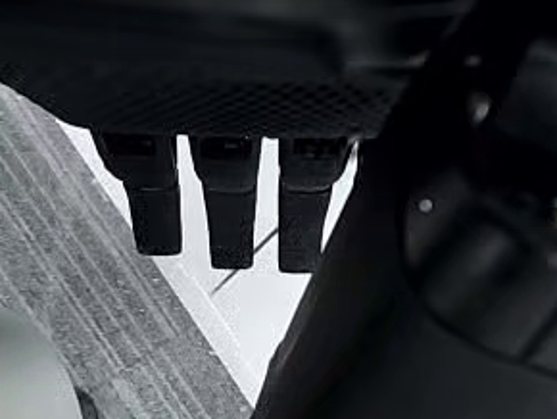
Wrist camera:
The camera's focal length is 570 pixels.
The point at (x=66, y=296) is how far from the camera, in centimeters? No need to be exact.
58 cm.
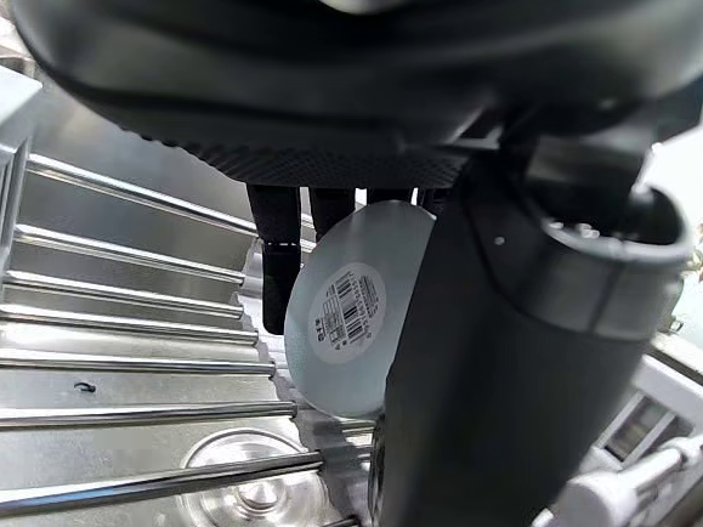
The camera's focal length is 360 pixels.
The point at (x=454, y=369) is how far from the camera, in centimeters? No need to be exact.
5 cm.
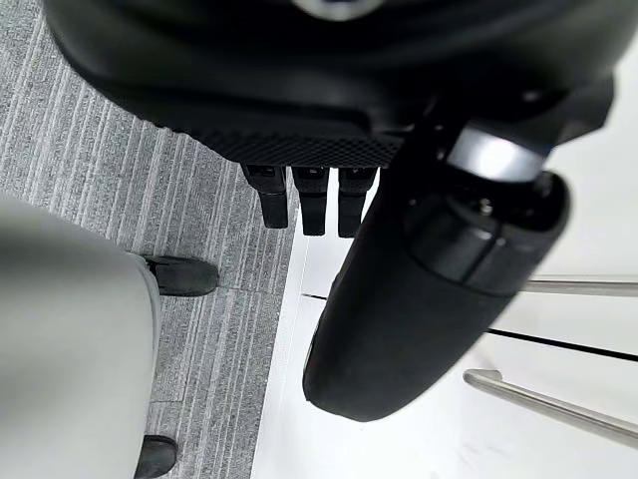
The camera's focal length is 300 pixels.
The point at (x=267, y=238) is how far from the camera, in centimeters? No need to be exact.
61 cm.
